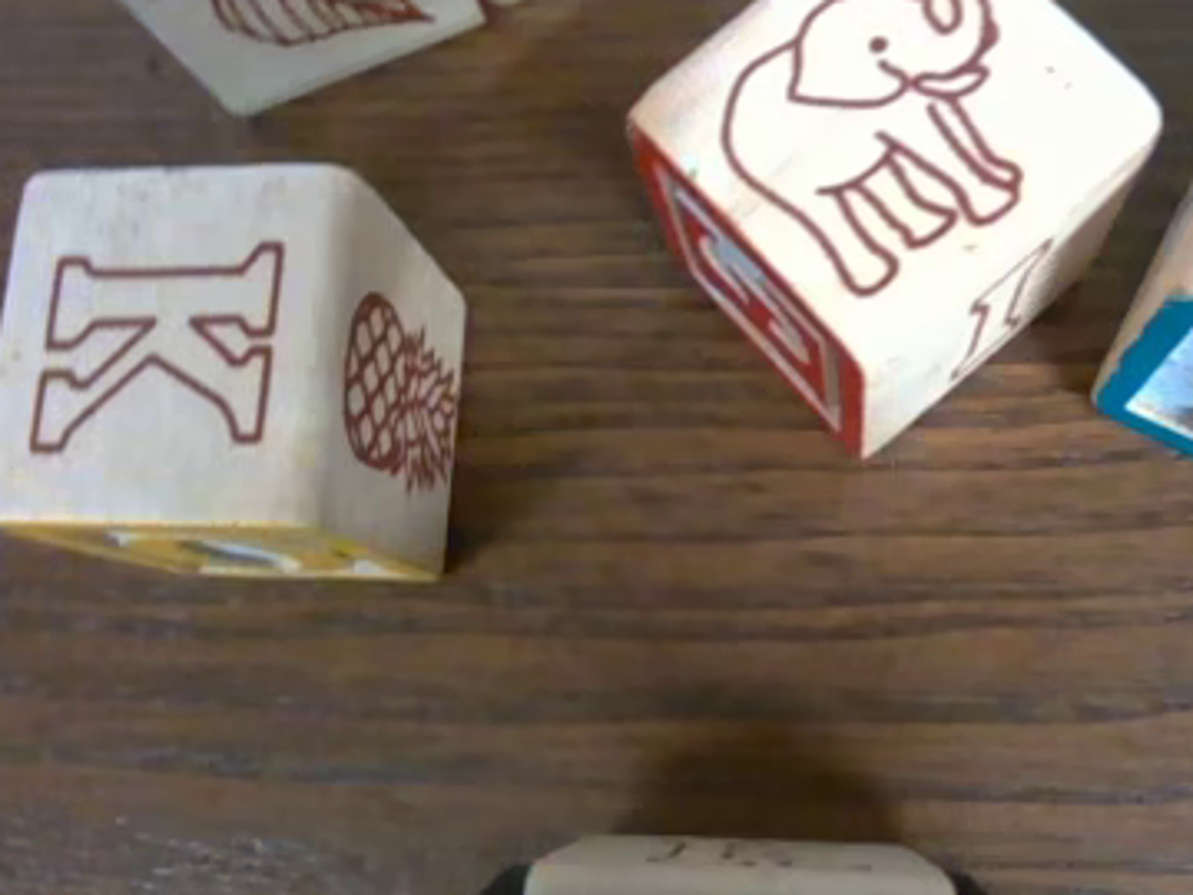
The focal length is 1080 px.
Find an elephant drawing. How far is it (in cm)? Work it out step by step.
Position in the image: (853, 137)
Opposite edges: (788, 213), (998, 36)
Apparent size = sqrt((998 - 788)**2 + (213 - 36)**2) = 275 px
Actual size ~ 2.2 cm
Distance from the camera = focal length * actual size / apparent size = 1080 * 2.2 / 275 = 8.6 cm
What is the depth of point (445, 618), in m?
0.11
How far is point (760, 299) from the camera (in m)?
0.09
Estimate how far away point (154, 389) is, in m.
0.09
